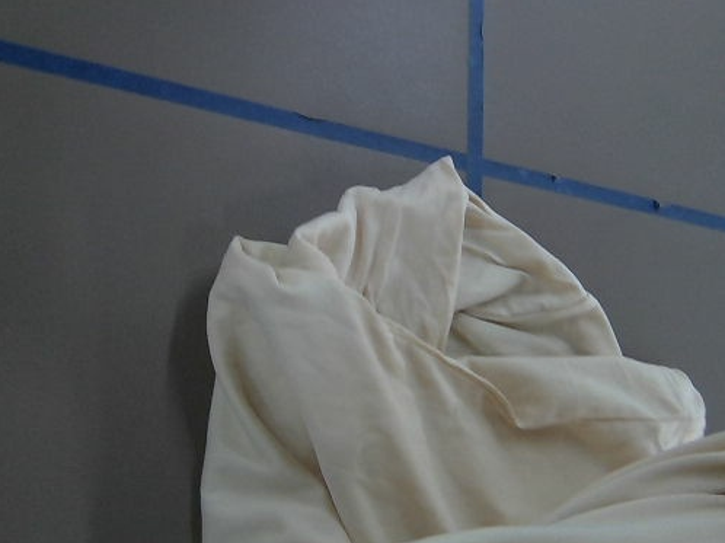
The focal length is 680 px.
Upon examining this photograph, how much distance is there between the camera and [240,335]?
29.3 cm

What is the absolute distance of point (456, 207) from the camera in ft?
1.120

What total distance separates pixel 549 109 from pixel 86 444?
30.3 centimetres

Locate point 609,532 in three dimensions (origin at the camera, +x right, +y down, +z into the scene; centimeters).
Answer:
(7.3, 7.7, 20.5)

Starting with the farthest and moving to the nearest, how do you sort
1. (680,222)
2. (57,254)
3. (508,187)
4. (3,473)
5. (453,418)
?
(680,222), (508,187), (453,418), (57,254), (3,473)

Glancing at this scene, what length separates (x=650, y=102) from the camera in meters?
0.431

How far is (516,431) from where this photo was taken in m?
0.341

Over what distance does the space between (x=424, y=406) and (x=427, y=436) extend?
0.013 meters

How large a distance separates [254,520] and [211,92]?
0.195 m

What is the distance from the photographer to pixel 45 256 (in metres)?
0.279

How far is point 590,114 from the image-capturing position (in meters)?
0.410

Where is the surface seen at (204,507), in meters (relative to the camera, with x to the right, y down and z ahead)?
(-0.066, 0.098, 0.283)

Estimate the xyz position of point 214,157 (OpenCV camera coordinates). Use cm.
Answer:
(-6.9, -5.3, 31.5)

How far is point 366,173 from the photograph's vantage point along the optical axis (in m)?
0.342

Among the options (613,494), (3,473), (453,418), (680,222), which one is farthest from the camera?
(680,222)

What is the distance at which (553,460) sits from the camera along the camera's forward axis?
347 mm

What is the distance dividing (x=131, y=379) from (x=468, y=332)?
0.162 meters

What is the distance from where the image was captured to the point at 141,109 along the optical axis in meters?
0.306

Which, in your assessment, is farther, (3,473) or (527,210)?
(527,210)

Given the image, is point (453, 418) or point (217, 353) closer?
point (217, 353)

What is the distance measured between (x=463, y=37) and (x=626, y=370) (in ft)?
0.676

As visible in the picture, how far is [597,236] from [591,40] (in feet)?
0.421

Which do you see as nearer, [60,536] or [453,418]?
[60,536]
